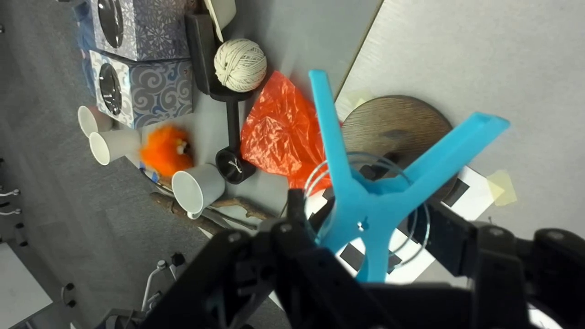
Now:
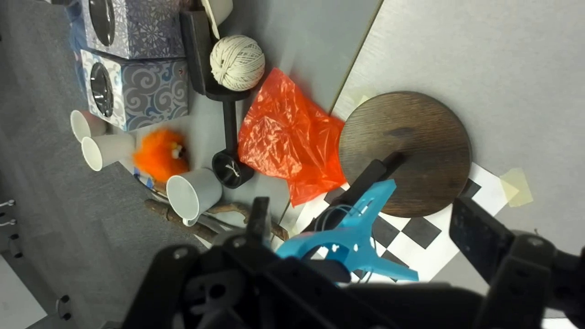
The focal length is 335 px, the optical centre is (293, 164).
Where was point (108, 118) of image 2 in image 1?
[116, 115]
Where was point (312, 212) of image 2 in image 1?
[311, 208]
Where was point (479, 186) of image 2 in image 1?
[467, 186]
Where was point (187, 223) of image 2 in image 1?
[192, 216]
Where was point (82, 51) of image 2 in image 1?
[91, 51]
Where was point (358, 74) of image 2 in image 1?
[355, 78]
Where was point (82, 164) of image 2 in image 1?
[86, 155]
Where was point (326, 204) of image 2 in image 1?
[325, 201]
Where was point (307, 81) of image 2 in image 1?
[306, 83]
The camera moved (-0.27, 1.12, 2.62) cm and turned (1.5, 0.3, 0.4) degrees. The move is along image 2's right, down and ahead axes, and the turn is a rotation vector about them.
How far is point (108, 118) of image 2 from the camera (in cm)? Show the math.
Same point in image 1: (116, 115)
Lens distortion: small
Without the rotation = (116, 115) rotated by (-1.5, -0.3, -0.4) degrees = (114, 125)
Disparity in y = 125 - 118 = 7 px, too small to triangulate
Depth by eye: about 58.9 cm
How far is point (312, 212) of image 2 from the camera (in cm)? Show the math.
Same point in image 1: (311, 208)
Lens distortion: small
Without the rotation = (311, 208) rotated by (-1.5, -0.3, -0.4) degrees = (310, 217)
Disparity in y = 217 - 212 = 5 px, too small to triangulate
Depth by eye: about 57.0 cm
